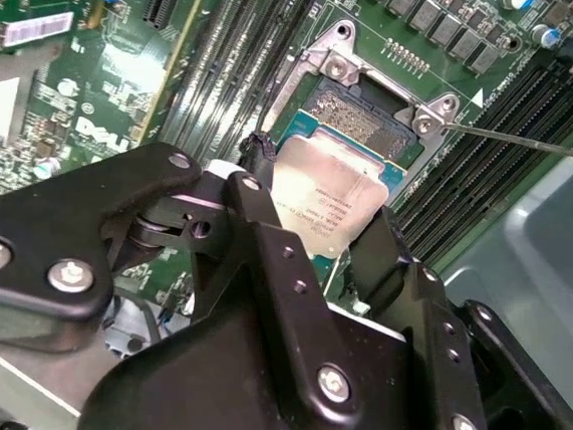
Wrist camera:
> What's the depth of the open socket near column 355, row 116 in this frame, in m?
0.18m
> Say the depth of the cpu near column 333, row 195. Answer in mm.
147mm
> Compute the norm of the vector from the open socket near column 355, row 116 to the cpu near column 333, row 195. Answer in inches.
2in
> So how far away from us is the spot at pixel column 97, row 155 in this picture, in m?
0.20m
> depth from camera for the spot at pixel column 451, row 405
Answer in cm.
7cm
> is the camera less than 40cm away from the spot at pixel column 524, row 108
Yes
